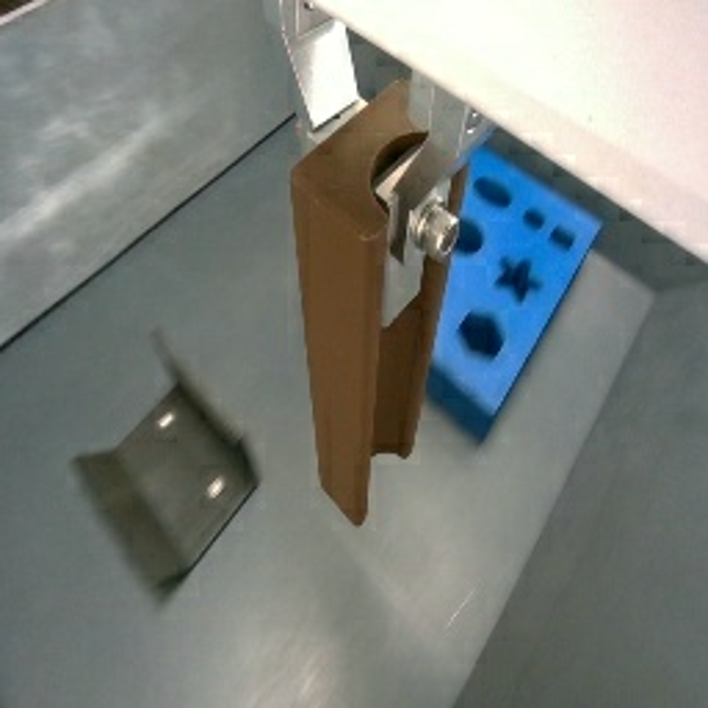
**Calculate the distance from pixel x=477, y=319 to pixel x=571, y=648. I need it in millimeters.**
The 3D distance between pixel x=477, y=319 and pixel x=571, y=648 comes to 219mm.

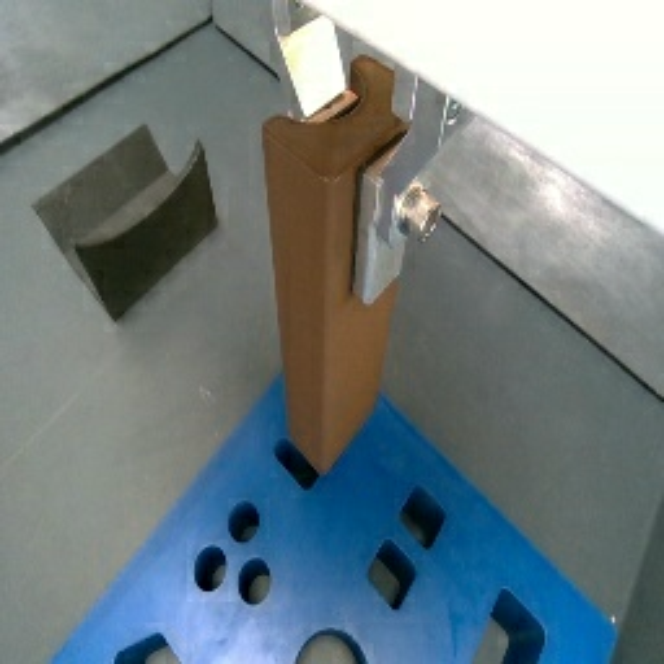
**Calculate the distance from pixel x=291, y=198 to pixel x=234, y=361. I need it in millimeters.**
The 3D distance between pixel x=291, y=198 and pixel x=234, y=361 comes to 232mm.

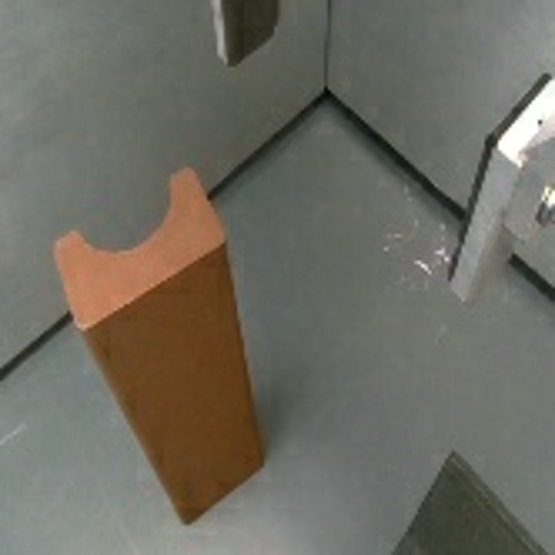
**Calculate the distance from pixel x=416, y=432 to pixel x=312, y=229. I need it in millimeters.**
The 3D distance between pixel x=416, y=432 and pixel x=312, y=229 comes to 124mm.

